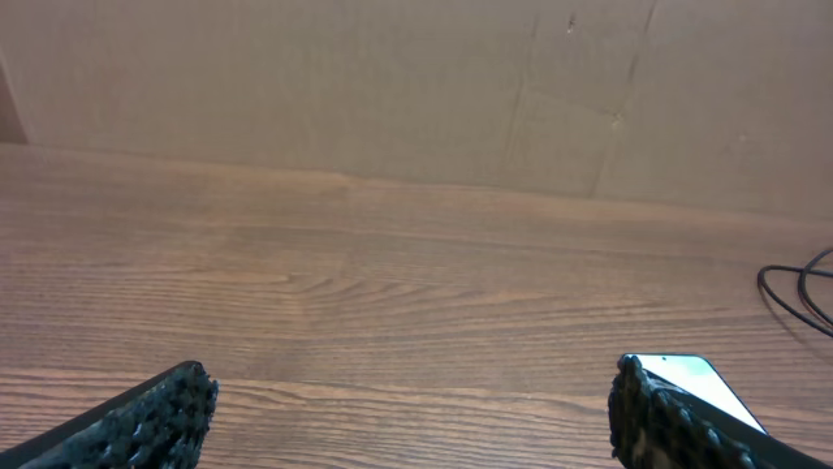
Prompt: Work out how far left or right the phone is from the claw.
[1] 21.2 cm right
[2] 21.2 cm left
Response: 1

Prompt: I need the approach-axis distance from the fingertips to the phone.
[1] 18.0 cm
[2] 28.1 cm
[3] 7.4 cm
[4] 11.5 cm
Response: 1

